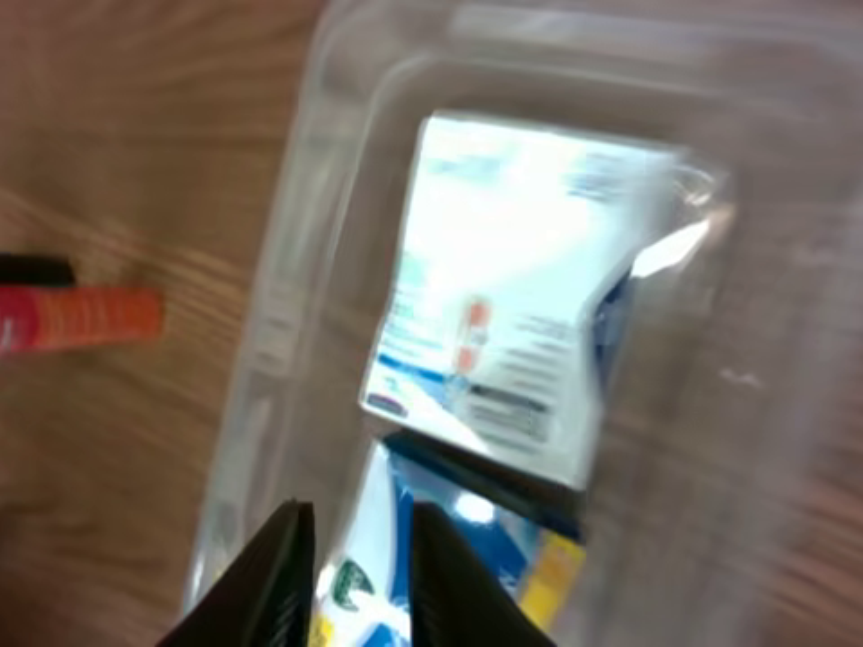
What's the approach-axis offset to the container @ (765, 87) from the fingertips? approx. 14.1 cm
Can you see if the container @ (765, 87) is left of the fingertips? no
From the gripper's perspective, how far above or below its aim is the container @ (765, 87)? up: 6.2 cm
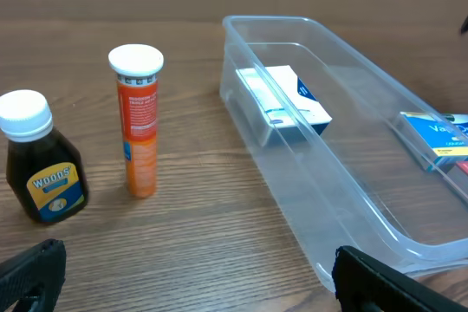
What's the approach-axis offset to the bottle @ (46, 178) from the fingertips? approx. 10.1 cm
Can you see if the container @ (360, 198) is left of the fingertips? no
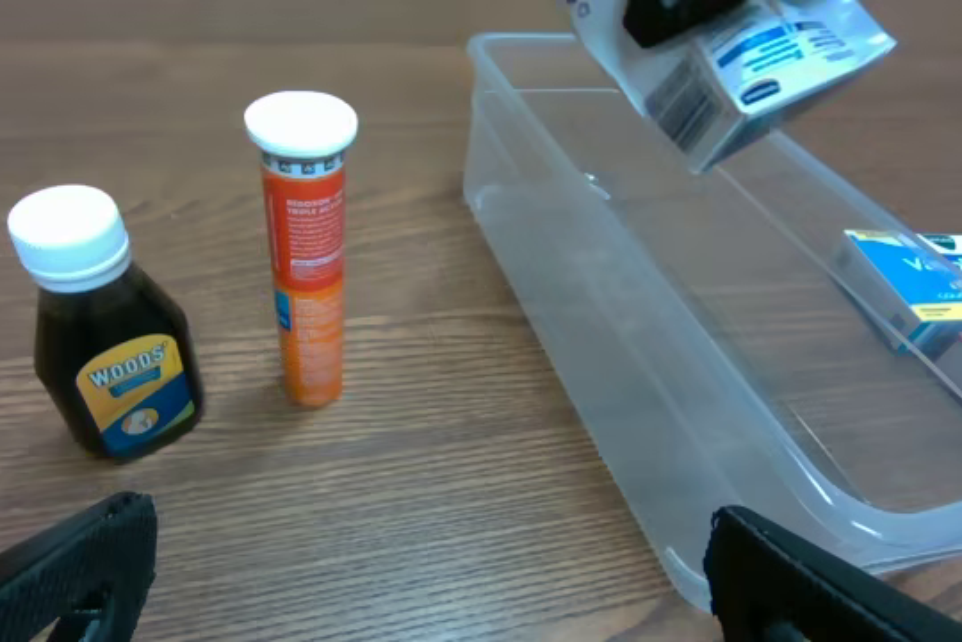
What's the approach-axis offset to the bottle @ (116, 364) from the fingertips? approx. 10.1 cm
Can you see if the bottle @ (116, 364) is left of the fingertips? yes
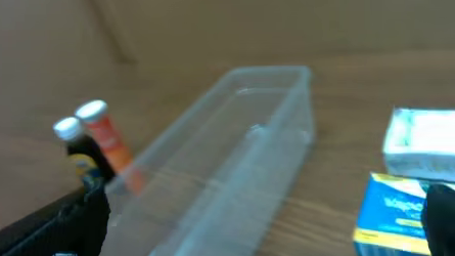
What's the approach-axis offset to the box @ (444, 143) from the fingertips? approx. 21.0 cm
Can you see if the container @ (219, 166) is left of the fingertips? yes
